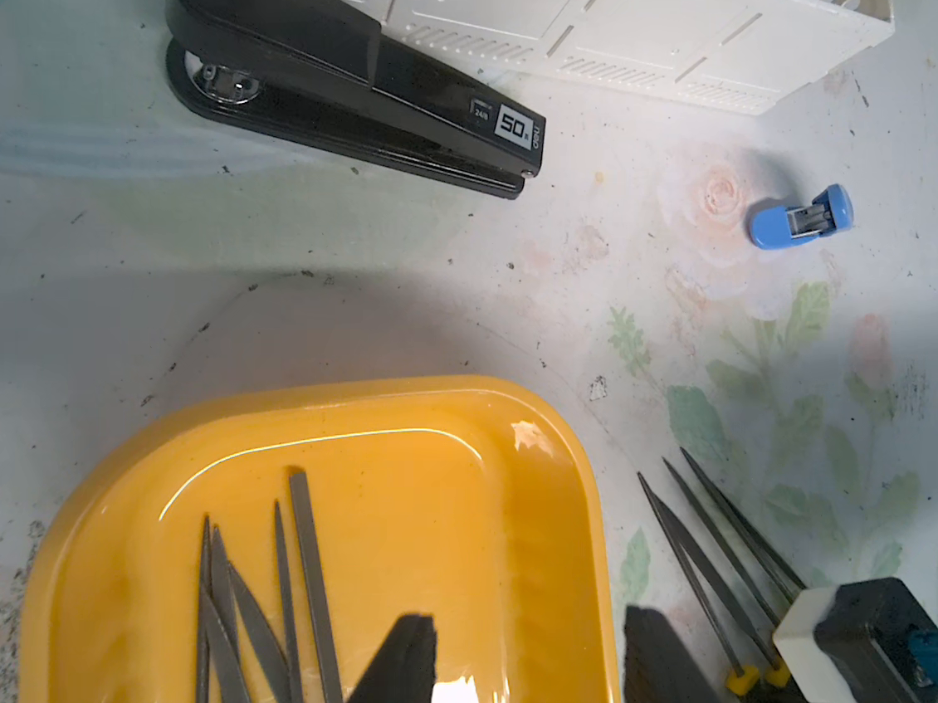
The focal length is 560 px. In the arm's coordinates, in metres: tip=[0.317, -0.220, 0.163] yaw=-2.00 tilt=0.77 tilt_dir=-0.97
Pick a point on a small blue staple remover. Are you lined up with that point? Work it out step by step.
Small blue staple remover: pixel (787, 224)
Where the gripper would land, going straight down: (363, 495)
Offset right in the image ~ 0.245 m
Offset up in the image ~ 0.136 m
Image right, in the arm's axes = (cos(yaw), sin(yaw)) = (cos(-2.00), sin(-2.00)) = (-0.416, -0.909)
Image up, in the arm's axes = (-sin(yaw), cos(yaw)) = (0.909, -0.416)
Move = offset right * image right + offset up * image up = 0.245 * (-0.416, -0.909) + 0.136 * (0.909, -0.416) = (0.022, -0.279) m
Target = tip + move = (0.317, -0.220) + (0.022, -0.279) = (0.339, -0.499) m
Distance to move = sqrt(0.022**2 + (-0.279)**2) = 0.280 m
Lined up (within 0.02 m)? 0.280 >= 0.02, so no
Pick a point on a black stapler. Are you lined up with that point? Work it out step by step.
Black stapler: pixel (283, 62)
Where the gripper would land, going straight down: (363, 495)
Offset right in the image ~ -0.043 m
Offset up in the image ~ 0.141 m
Image right, in the arm's axes = (cos(yaw), sin(yaw)) = (cos(-2.00), sin(-2.00)) = (-0.416, -0.909)
Image up, in the arm's axes = (-sin(yaw), cos(yaw)) = (0.909, -0.416)
Move = offset right * image right + offset up * image up = -0.043 * (-0.416, -0.909) + 0.141 * (0.909, -0.416) = (0.146, -0.020) m
Target = tip + move = (0.317, -0.220) + (0.146, -0.020) = (0.463, -0.240) m
Distance to move = sqrt(0.146**2 + (-0.020)**2) = 0.147 m
Lined up (within 0.02 m)? 0.147 >= 0.02, so no
